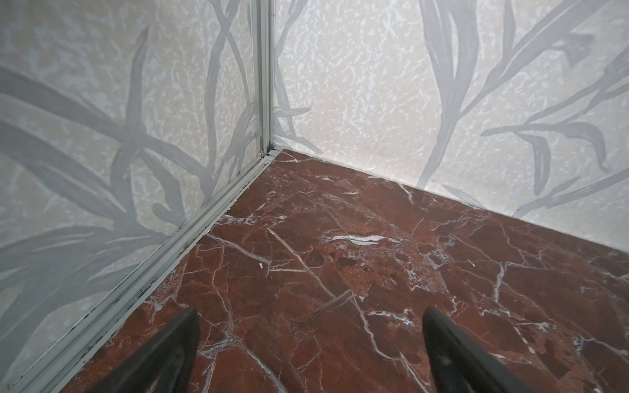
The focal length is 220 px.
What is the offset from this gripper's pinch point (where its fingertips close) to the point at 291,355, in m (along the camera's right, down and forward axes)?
(-0.021, 0.105, 0.136)

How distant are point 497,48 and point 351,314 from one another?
0.444 m

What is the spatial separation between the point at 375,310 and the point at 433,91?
1.227 feet

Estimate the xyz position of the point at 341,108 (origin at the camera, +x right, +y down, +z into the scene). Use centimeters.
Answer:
(6.2, -17.7, 48.0)

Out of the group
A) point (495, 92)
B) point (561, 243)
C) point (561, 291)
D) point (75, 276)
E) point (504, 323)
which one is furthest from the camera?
point (561, 243)

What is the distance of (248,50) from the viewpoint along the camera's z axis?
0.431m

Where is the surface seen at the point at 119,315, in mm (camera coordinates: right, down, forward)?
(-209, 121, 238)

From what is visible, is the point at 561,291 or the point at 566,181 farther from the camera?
the point at 566,181

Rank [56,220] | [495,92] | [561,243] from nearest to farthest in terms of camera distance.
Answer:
1. [56,220]
2. [495,92]
3. [561,243]

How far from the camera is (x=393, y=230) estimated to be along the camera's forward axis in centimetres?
38.1

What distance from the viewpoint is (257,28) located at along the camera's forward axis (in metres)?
0.432

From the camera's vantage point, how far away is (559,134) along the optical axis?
38.6 centimetres

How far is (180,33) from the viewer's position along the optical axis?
0.970 feet

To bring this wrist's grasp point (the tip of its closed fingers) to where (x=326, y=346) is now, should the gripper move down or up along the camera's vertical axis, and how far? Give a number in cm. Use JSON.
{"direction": "down", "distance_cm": 10.2}

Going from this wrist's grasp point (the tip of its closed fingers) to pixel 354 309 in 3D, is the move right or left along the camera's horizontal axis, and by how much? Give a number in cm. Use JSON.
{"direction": "right", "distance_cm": 5.2}

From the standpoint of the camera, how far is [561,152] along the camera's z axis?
39.9cm

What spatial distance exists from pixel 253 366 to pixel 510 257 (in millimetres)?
423

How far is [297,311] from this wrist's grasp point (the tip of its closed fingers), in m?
0.187

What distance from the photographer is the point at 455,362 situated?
0.073 metres

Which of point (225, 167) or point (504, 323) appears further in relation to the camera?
point (225, 167)

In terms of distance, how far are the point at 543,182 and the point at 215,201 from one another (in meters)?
0.654

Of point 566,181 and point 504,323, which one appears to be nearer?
point 504,323

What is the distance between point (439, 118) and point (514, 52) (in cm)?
13.0

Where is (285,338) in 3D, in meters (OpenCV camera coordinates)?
(-0.029, 0.146, 0.241)

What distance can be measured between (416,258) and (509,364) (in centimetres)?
14.2

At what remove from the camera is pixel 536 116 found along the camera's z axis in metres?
0.384

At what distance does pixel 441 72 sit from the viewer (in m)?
0.393
